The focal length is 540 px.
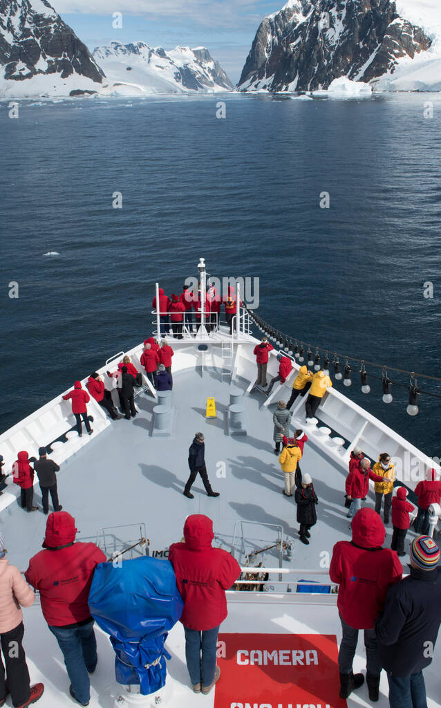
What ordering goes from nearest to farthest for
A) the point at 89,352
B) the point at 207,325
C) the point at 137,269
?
the point at 207,325, the point at 89,352, the point at 137,269

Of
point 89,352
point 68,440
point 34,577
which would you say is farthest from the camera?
point 89,352

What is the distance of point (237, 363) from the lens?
14.9 meters

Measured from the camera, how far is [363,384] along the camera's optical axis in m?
14.2

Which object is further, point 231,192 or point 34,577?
point 231,192

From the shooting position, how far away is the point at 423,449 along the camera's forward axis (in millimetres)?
19032

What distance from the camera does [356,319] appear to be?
2906 cm

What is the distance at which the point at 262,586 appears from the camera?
7353mm

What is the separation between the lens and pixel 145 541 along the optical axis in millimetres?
8407

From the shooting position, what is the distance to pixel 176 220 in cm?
4620

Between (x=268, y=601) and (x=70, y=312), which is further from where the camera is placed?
(x=70, y=312)

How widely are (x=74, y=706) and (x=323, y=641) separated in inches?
104

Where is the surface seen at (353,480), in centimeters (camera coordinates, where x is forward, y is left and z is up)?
(909, -219, -206)

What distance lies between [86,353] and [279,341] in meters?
13.1

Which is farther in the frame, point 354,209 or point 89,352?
point 354,209

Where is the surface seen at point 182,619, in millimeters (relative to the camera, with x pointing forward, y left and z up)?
(4853, 325, -2290)

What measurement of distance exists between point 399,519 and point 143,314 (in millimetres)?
23895

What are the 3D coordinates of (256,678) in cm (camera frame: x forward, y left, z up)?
(565, -36, -324)

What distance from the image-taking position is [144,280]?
34235 millimetres

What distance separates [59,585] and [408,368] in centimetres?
2119

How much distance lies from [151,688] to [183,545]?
1.37m

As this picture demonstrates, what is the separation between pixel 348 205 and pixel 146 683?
50315 millimetres

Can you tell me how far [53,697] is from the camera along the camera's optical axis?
555 centimetres
